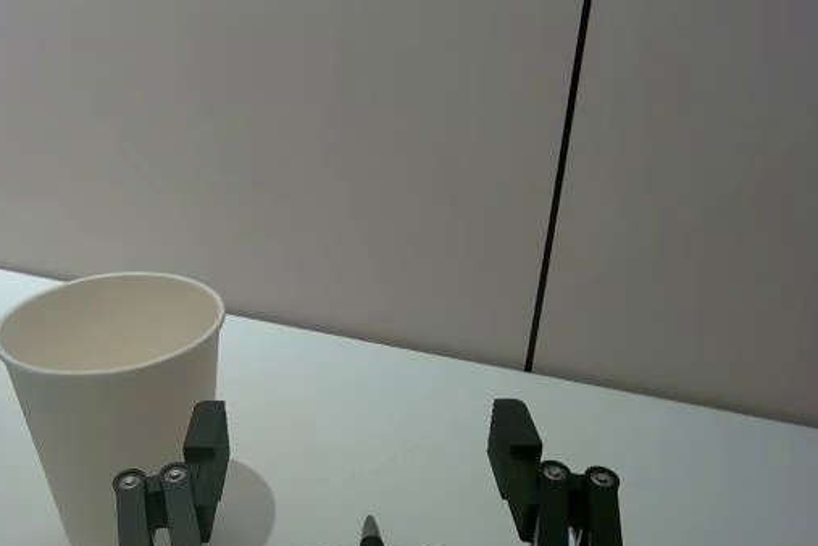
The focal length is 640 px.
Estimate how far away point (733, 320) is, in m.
0.380
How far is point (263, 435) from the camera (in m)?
0.370
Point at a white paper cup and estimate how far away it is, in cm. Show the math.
Pixel: (110, 404)
Edges: (38, 451), (215, 383)
Size in pixels = √((215 - 38)² + (451 - 383)²) = 190 px
Real size ≈ 7.2 cm
Depth = focal length · real size / size in pixels = 640 · 7.2 / 190 = 24.3 cm
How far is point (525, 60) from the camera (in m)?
0.364
